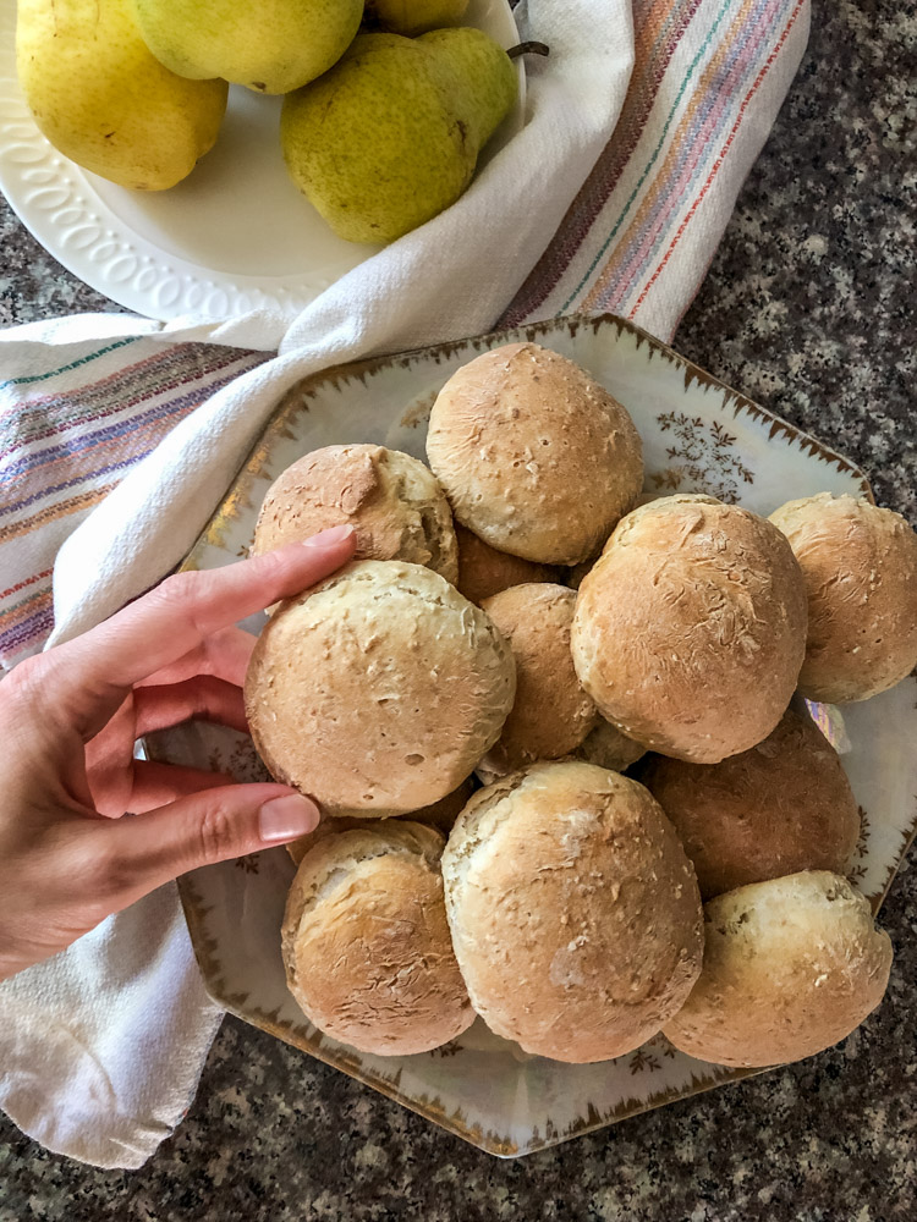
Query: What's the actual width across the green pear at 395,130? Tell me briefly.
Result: Roughly 7.5 cm.
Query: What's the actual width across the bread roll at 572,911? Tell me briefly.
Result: Roughly 6.6 cm.
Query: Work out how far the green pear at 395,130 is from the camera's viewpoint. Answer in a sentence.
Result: It's about 37.2 cm away.
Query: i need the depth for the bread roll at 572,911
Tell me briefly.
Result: About 32.2 cm from the camera.
